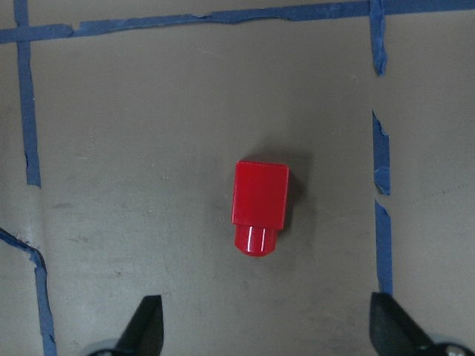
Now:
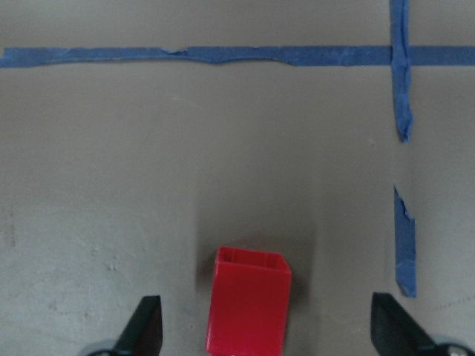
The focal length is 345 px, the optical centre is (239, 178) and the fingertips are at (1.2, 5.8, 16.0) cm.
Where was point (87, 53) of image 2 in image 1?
[139, 22]
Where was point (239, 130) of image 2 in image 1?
[252, 73]
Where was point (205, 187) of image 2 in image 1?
[228, 117]
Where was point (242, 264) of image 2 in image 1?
[253, 164]
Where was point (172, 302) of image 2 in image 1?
[207, 202]
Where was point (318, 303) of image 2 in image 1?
[314, 201]
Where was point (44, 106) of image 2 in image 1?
[110, 63]
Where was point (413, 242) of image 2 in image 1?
[387, 153]
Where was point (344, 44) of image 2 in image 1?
[331, 1]
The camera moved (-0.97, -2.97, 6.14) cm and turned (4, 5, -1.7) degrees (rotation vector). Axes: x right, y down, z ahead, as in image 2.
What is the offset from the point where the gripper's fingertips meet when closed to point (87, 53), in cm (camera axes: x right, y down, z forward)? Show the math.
In image 1: (139, 22)
Lens distortion: small
With the camera's turn undone = (139, 22) rotated by (-4, -5, 1.7) degrees = (113, 43)
Parallax in x = 113 − 87 = 26 px
Pixels from centre = 113 − 239 = -126 px
Depth = (focal length × move right − pixels from centre × move ahead) ÷ parallax = (345 × (-0.97) − (-126) × 6.14) ÷ 26 = (-334.65 − (-773.64)) ÷ 26 = 438.99 ÷ 26 = 16.9 cm
Right of the camera = (x − centre x) × depth ÷ focal length = (87 − 239) × 16.9 ÷ 345 = -7.4 cm
Down from the camera = (y − centre y) × depth ÷ focal length = (53 − 178) × 16.9 ÷ 345 = -6.1 cm
Offset = (right, down, depth) − fingertips = (-7.4, -6.1, 16.9) − (1.2, 5.8, 16.0) = (-8.6, -11.9, 0.9) cm
Between the fingers? no
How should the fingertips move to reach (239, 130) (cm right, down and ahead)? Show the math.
In image 1: (252, 73)
Lens distortion: small
With the camera's turn undone = (252, 73) rotated by (-4, -5, 1.7) degrees = (225, 99)
Parallax in y = 99 − 130 = -31 px
Pixels from centre = 99 − 178 = -79 px
Depth = (focal length × move down − pixels from centre × move ahead) ÷ parallax = (345 × (-2.97) − (-79) × 6.14) ÷ (-31) = (-1024.65 − (-485.06)) ÷ (-31) = -539.59 ÷ (-31) = 17.4 cm
Right of the camera = (x − centre x) × depth ÷ focal length = (239 − 239) × 17.4 ÷ 345 = 0.0 cm
Down from the camera = (y − centre y) × depth ÷ focal length = (130 − 178) × 17.4 ÷ 345 = -2.4 cm
Offset = (right, down, depth) − fingertips = (0.0, -2.4, 17.4) − (1.2, 5.8, 16.0) = (-1.2, -8.2, 1.4) cm
Between the fingers? no
